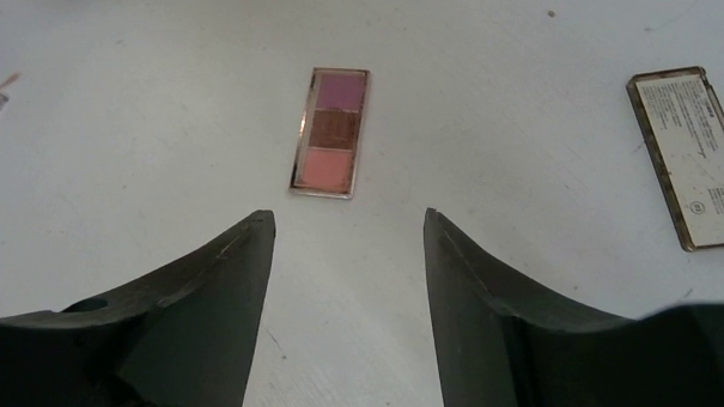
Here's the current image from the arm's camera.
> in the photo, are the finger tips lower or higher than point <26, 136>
lower
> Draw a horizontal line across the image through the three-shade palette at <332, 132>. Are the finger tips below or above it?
below
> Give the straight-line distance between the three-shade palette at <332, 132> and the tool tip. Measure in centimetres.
21.2 cm
